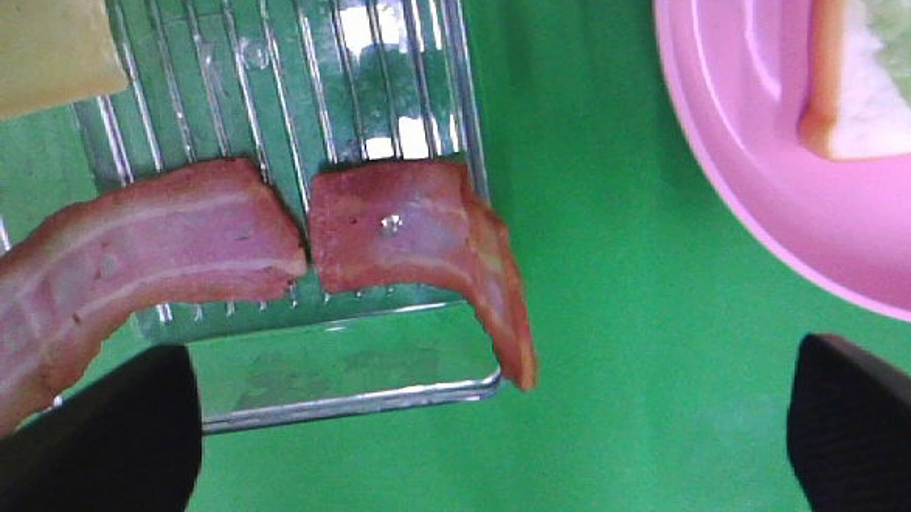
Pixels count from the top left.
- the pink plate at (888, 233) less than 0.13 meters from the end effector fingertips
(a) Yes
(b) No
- (b) No
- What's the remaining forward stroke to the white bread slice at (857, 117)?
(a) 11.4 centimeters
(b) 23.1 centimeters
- (a) 11.4 centimeters
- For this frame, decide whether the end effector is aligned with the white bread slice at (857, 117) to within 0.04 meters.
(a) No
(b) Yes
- (a) No
